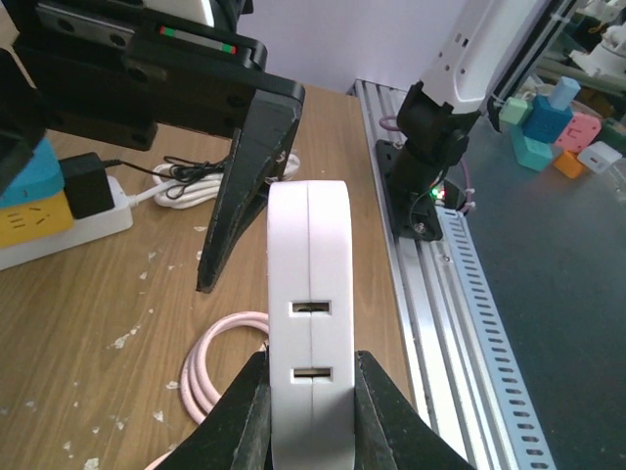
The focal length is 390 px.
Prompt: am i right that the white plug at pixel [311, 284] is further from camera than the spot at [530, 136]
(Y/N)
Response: N

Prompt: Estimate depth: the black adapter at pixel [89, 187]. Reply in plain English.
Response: Seen from the camera, the black adapter at pixel [89, 187] lies at a depth of 13.0 inches.

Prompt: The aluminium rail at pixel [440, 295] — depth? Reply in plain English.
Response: The aluminium rail at pixel [440, 295] appears at a camera distance of 17.4 inches.

